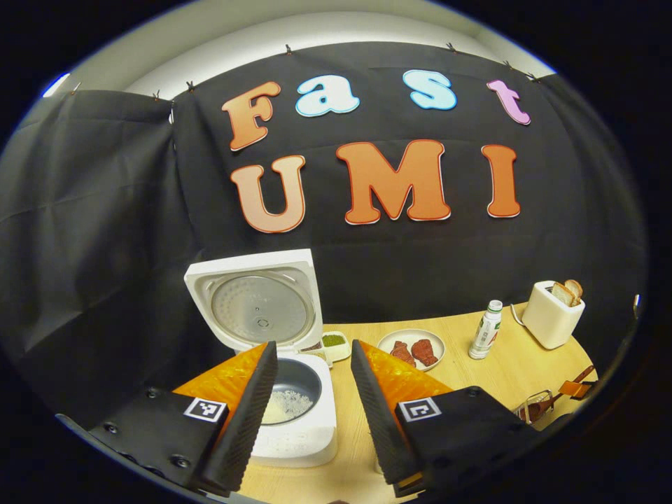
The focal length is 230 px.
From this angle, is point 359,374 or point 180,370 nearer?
point 359,374

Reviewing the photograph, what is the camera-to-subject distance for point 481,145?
1.974 feet

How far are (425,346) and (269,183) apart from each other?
0.844 metres

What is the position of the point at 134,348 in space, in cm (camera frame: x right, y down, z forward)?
(-71.1, 40.0, 48.3)

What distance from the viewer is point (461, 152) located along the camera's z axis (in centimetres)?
62.7

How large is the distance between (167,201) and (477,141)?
1.317 metres

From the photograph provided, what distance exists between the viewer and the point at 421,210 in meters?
0.713

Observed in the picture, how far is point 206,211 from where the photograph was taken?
92.5cm

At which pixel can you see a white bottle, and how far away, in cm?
(486,329), 44.1 cm

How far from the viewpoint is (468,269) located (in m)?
0.734

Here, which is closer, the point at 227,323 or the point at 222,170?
the point at 227,323

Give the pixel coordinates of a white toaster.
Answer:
(554, 313)

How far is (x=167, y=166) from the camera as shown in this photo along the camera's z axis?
30.57 inches

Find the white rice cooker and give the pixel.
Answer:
(290,434)

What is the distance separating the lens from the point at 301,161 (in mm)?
749

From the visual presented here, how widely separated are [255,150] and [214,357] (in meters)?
1.170

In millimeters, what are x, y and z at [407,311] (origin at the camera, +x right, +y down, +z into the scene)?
(283, 263, 822)

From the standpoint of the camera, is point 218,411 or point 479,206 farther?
point 479,206

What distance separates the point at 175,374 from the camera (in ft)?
2.083

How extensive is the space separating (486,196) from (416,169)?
286 mm
